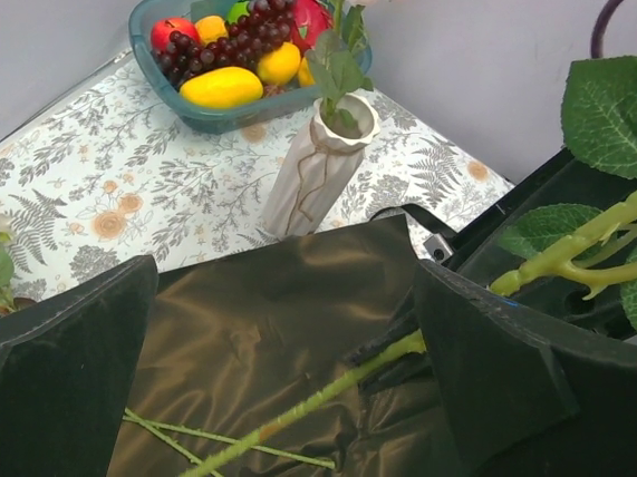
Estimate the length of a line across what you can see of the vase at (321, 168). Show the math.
Real size ~ 7.5 cm
Edges: (289, 150), (347, 183)
Size in pixels = sqrt((347 - 289)**2 + (183 - 150)**2) = 67 px
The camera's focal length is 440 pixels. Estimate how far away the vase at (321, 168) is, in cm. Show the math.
Depth = focal length * real size / size in pixels = 440 * 7.5 / 67 = 49.3 cm
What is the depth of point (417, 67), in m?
0.78
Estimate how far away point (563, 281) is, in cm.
15.2
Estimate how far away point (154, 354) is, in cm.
51.5
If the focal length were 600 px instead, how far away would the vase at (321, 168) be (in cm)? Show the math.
Depth = focal length * real size / size in pixels = 600 * 7.5 / 67 = 67.2 cm
